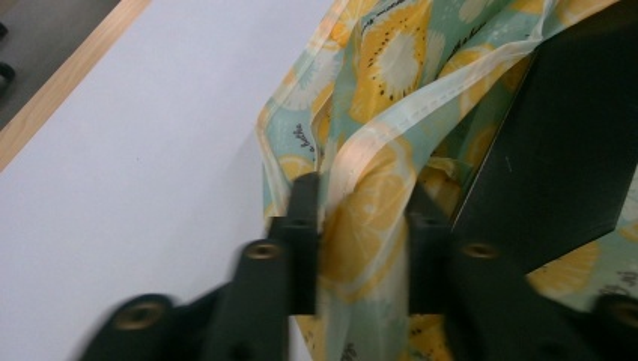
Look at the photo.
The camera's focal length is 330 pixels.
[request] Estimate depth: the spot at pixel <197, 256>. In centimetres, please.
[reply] Approx. 20.2 cm.
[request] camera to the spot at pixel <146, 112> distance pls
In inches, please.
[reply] Approx. 10.3 in.
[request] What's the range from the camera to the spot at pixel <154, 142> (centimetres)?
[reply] Approx. 24.7 cm.
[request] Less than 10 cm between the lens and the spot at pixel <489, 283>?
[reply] Yes.
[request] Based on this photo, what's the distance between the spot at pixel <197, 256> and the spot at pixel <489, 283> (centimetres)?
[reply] Approx. 18.0 cm.
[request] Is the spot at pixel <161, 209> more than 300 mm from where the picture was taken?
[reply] No.
